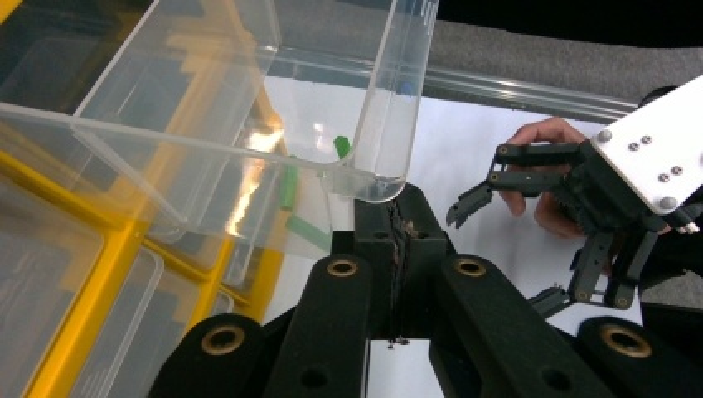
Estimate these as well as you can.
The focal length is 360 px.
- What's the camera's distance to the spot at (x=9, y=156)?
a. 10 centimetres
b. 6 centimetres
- a.
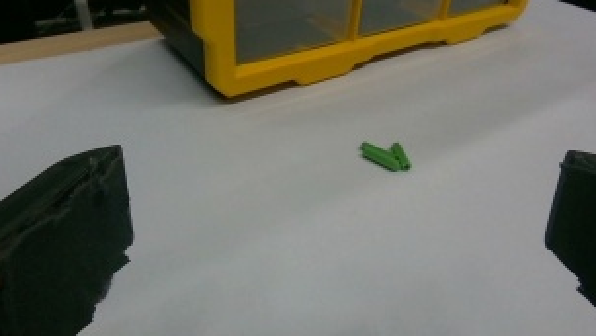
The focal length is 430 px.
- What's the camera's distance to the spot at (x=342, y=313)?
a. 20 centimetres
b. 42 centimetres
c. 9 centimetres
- a.
